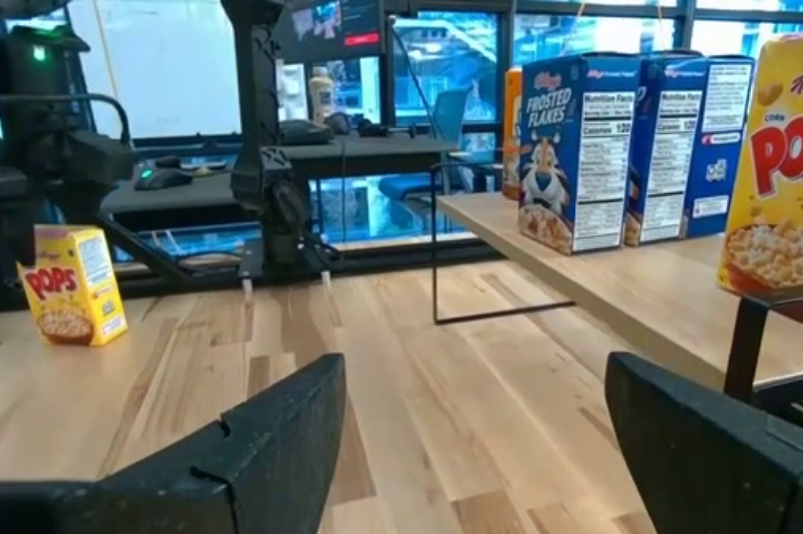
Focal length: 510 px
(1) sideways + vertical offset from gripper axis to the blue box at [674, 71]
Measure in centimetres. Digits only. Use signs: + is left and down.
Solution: [-13.7, -6.9]
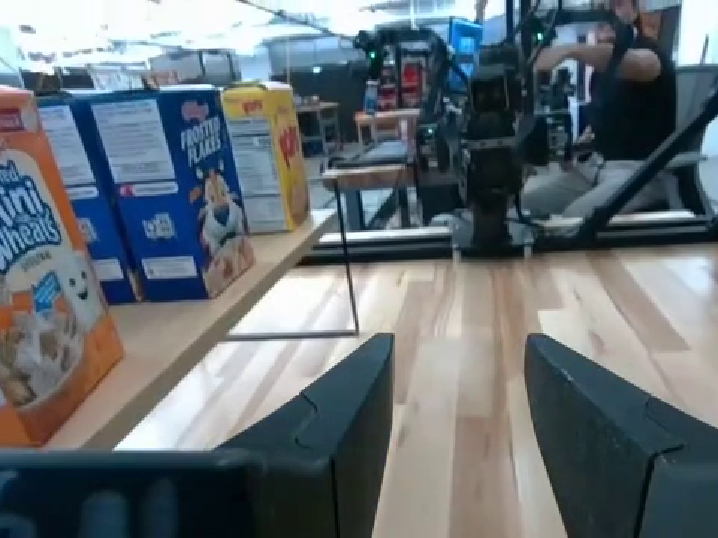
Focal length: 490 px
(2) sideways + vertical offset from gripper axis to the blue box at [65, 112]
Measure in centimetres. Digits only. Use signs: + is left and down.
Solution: [+20.1, -4.8]
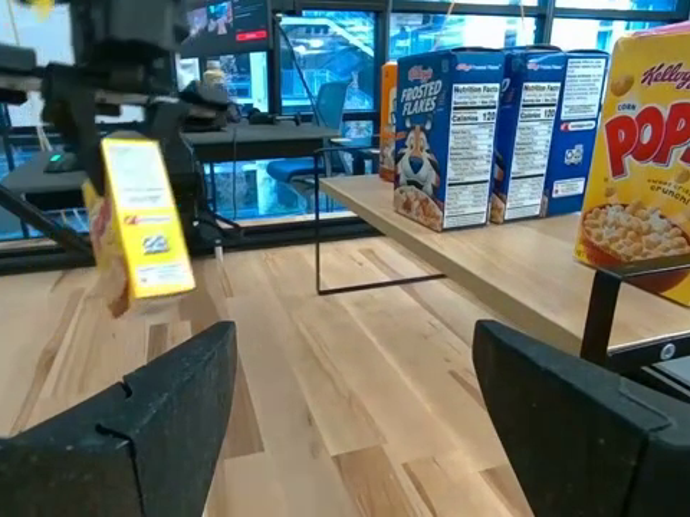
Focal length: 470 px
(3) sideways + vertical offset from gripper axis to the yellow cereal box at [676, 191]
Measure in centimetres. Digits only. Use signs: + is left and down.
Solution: [-15.5, -1.0]
